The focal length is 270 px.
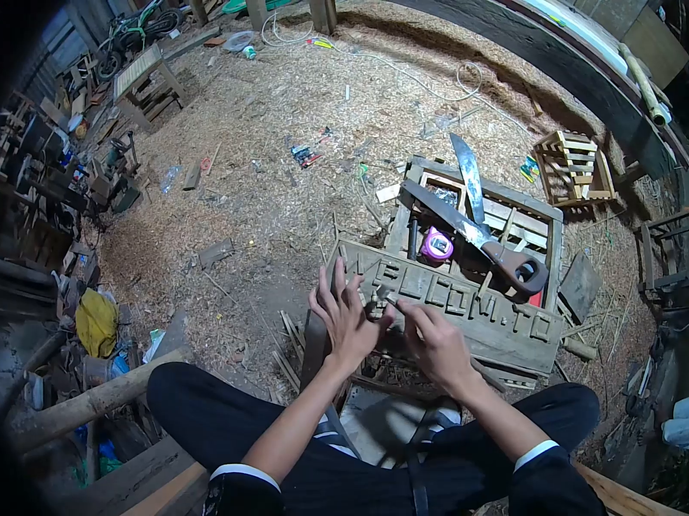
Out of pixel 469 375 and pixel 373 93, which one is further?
pixel 373 93

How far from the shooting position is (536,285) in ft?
1.295

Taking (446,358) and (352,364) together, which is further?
(352,364)

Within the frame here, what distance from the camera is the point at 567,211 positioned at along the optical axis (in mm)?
870

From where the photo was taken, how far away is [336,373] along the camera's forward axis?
392 mm

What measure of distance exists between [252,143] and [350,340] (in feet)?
3.159

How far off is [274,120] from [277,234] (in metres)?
0.540

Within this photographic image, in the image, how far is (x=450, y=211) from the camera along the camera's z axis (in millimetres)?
477

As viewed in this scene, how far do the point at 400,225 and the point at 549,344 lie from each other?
0.395 m

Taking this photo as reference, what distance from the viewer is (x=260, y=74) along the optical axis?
1.136 m

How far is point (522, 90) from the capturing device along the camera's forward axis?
2.891 feet

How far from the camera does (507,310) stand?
0.421m

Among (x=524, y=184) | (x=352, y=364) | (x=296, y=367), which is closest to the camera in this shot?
(x=352, y=364)

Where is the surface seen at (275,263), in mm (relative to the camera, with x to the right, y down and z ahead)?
(-241, 20, 908)

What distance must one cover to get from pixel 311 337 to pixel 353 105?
37.05 inches

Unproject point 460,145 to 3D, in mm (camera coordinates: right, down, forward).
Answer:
(258, -262, 526)

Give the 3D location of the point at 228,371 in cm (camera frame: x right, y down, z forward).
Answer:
(-41.7, 38.9, 80.7)

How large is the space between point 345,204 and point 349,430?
2.365 ft

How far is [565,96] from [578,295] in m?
1.072

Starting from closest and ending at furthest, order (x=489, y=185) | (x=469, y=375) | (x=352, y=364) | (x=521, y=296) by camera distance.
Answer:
(x=469, y=375)
(x=352, y=364)
(x=521, y=296)
(x=489, y=185)

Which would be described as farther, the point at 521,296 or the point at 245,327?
the point at 245,327

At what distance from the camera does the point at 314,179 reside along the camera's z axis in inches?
37.69

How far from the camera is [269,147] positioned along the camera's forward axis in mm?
1004
